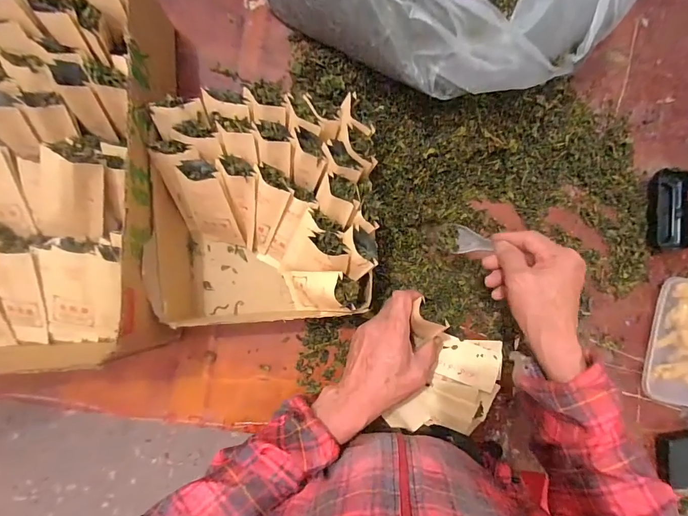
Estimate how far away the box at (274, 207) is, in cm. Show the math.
Endpoints: (247, 87), (247, 323)
True size ≈ 26.9 cm
Apparent size = 323 - 87 = 236 px
Focal length ≈ 360 px
Distance from the camera = focal length × true size / apparent size = 360 × 26.9 / 236 = 41.0 cm
